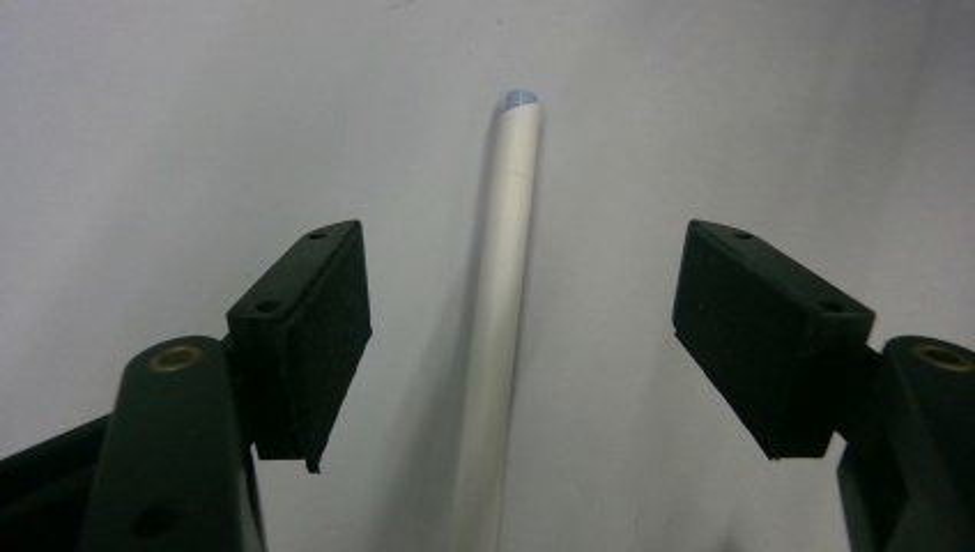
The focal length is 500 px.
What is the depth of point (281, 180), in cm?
15.1
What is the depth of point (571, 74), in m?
0.170
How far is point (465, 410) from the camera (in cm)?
14.5
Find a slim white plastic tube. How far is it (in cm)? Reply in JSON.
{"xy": [518, 120], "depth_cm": 15.6}
